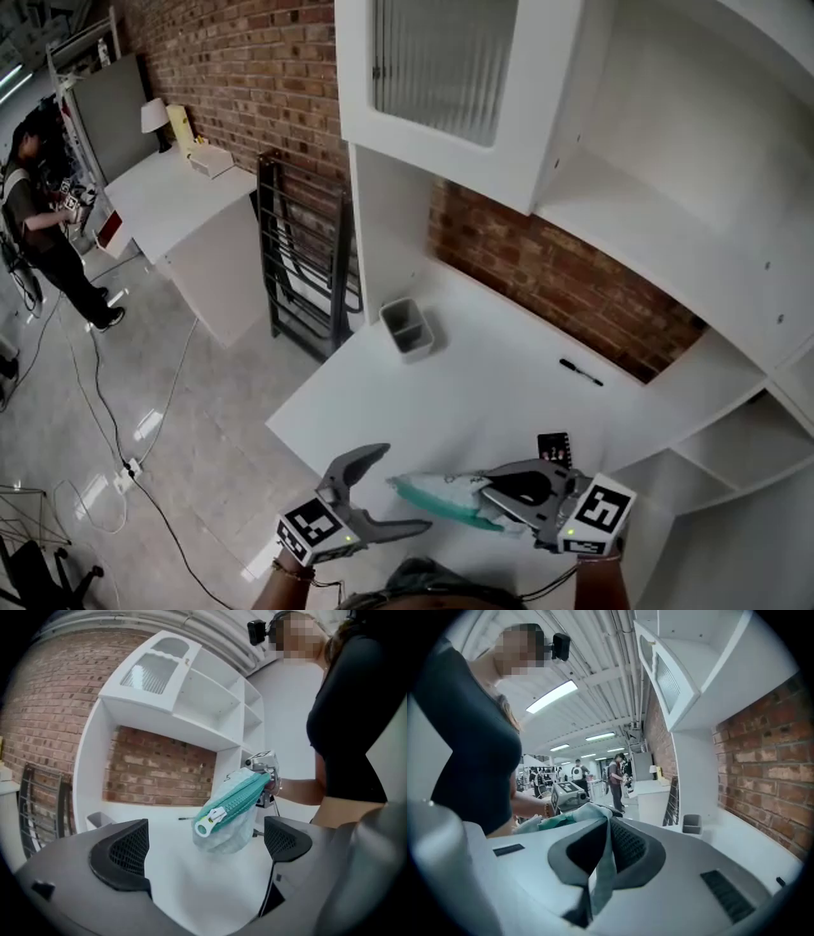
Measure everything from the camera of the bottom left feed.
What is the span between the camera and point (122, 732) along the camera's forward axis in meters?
0.461

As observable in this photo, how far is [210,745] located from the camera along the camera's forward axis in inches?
24.68

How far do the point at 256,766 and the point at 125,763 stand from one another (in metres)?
0.668

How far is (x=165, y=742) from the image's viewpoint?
61.2 centimetres

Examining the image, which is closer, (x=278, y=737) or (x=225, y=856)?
(x=225, y=856)

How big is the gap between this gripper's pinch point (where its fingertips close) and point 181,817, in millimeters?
560

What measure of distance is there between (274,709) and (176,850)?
1.382m

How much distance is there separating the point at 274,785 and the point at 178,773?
1.921ft

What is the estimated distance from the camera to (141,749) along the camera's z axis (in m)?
0.532

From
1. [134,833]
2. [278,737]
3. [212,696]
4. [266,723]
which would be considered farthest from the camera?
[266,723]

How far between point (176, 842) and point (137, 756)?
1.724ft

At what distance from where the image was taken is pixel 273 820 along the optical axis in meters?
0.089

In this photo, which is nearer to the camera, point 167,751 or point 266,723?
point 167,751

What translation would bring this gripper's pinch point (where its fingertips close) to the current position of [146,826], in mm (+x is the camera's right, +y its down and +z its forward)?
(-79, 11, -15)

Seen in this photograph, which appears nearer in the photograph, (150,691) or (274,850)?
(274,850)

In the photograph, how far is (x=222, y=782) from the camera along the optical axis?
24.73 inches

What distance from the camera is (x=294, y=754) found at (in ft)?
2.091

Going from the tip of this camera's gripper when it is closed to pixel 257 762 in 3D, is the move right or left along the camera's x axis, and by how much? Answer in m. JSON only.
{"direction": "right", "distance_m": 0.136}

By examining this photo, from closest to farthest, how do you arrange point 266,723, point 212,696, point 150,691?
point 150,691 < point 212,696 < point 266,723

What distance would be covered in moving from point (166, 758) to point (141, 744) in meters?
0.184

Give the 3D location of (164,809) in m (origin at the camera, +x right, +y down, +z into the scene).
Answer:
(-0.253, 0.225, 0.536)

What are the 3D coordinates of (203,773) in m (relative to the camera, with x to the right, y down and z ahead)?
(-0.024, 0.001, 0.777)

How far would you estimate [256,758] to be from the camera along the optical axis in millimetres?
255

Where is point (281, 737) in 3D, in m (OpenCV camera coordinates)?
(0.708, -0.335, 0.742)

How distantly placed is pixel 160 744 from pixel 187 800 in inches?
17.54

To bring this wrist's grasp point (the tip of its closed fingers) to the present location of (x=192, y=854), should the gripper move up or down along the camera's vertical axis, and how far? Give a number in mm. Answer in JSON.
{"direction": "down", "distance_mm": 248}

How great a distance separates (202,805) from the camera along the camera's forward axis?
78.0 cm
